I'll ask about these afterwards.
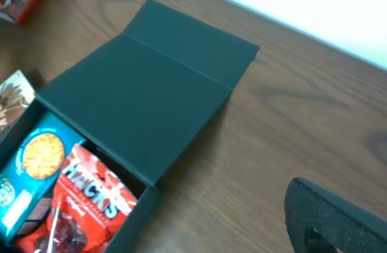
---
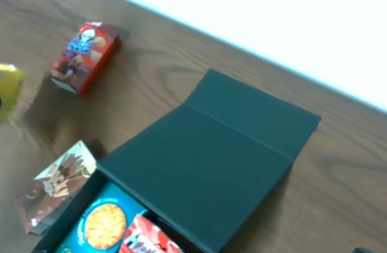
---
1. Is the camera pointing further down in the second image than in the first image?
No.
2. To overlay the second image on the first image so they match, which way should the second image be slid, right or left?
Left.
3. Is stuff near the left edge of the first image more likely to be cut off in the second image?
No.
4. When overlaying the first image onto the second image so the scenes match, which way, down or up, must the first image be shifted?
Down.
